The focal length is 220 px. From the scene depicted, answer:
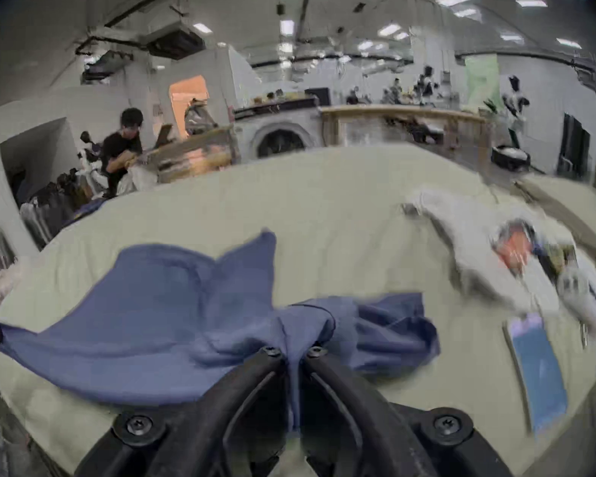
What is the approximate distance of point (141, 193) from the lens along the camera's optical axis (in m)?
0.902

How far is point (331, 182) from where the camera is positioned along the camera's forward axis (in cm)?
56.6

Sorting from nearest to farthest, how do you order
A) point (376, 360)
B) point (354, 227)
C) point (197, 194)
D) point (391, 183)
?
point (376, 360) → point (354, 227) → point (391, 183) → point (197, 194)

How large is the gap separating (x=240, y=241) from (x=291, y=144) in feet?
4.121

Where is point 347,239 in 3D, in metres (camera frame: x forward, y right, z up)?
(0.354, 0.083, -0.001)

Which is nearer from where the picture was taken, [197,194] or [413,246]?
[413,246]

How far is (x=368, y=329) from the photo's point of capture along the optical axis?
0.490ft

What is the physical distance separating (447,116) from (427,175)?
4.453 ft

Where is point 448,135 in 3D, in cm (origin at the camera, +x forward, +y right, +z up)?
(321.3, 293.5, 201.8)

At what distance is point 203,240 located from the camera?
0.416 meters

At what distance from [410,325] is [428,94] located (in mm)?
4492

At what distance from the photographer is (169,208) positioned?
0.607m

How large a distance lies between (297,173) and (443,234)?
1.589ft

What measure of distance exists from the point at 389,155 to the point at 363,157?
0.107 metres

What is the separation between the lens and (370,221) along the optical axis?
38.6 cm

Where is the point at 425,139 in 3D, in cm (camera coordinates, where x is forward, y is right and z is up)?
(327.8, 235.9, 183.3)

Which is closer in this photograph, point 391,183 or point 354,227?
point 354,227

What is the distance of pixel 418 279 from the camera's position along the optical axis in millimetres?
257

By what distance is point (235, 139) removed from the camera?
1.374 m

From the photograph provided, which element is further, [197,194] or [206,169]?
[206,169]

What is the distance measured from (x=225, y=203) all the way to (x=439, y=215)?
0.504 meters

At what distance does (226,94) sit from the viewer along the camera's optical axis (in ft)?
16.356

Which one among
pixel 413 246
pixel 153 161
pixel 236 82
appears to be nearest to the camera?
pixel 413 246
